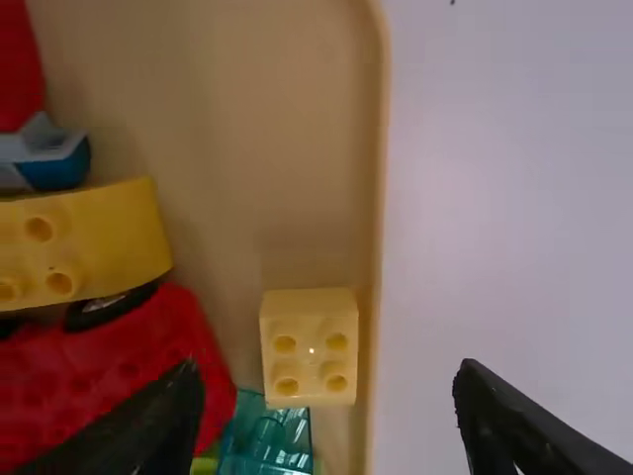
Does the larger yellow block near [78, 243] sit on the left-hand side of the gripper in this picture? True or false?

True.

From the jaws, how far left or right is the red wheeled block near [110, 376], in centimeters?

6.5 cm left.

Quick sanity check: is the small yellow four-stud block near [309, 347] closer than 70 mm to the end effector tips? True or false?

True.

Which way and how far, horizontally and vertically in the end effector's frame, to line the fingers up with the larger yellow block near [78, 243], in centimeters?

7.0 cm left, then 2.5 cm up.

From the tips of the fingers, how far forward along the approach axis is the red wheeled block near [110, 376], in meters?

About 0.015 m.

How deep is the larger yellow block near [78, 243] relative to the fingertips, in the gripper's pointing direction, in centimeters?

About 2.6 cm.

